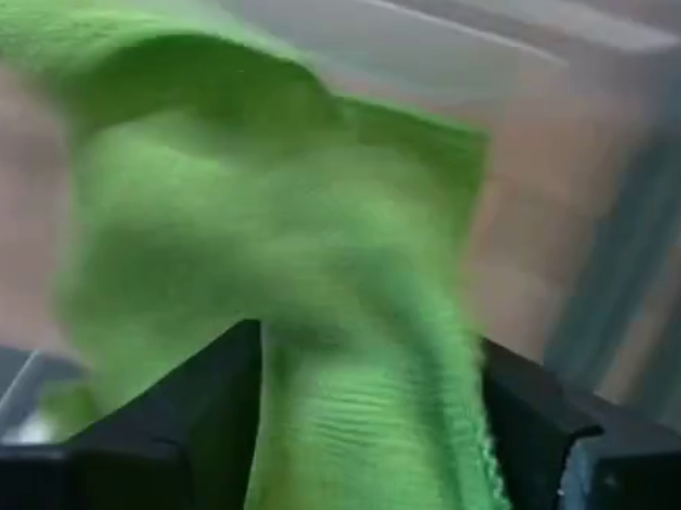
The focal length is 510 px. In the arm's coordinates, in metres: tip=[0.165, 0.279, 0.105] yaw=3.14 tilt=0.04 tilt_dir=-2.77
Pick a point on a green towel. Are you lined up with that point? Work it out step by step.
Green towel: pixel (261, 239)
Spot straight below the gripper: (352, 339)
Offset right in the picture ≈ -0.019 m
Offset up in the picture ≈ 0.019 m
Picture right, in the arm's axes = (cos(yaw), sin(yaw)) = (cos(3.14), sin(3.14)) = (-1.000, 0.002)
Picture up, in the arm's axes = (-sin(yaw), cos(yaw)) = (-0.002, -1.000)
Move = offset right × picture right + offset up × picture up = -0.019 × (-1.000, 0.002) + 0.019 × (-0.002, -1.000) = (0.019, -0.019) m
Goal = tip + move = (0.165, 0.279) + (0.019, -0.019) = (0.184, 0.260) m
Distance to move = √(0.019² + (-0.019)²) = 0.027 m
Lined up (within 0.02 m)? 0.027 ≥ 0.02, so no
